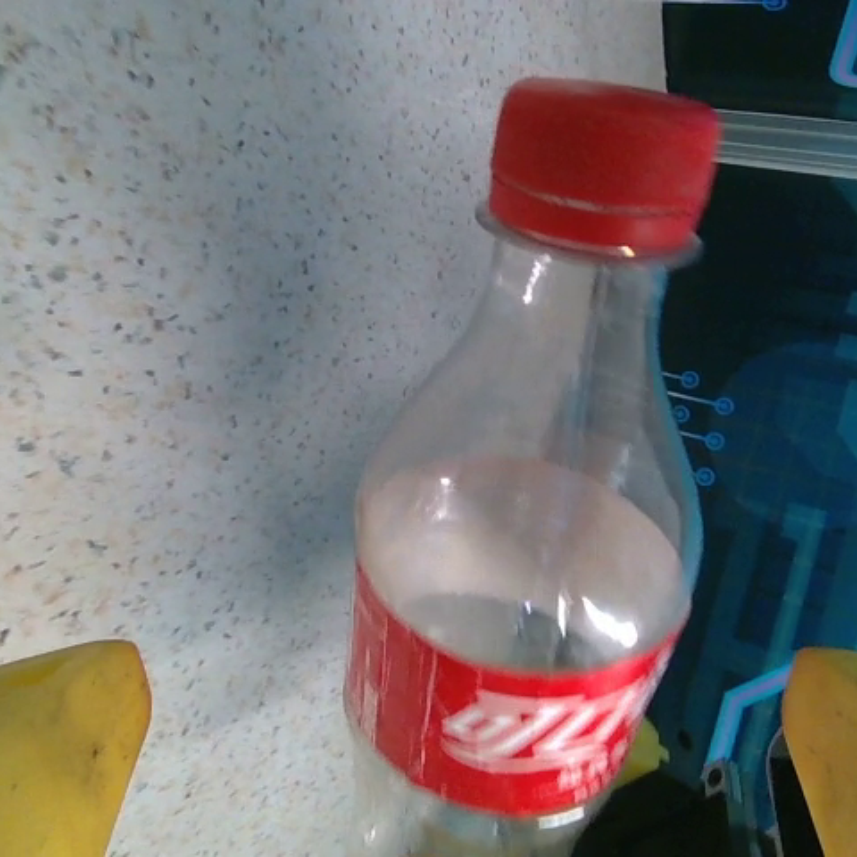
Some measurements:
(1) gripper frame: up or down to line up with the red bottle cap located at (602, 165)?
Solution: Up
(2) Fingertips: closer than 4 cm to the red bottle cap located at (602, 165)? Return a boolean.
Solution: False
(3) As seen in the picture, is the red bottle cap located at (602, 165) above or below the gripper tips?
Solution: Above
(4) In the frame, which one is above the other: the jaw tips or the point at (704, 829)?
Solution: The jaw tips
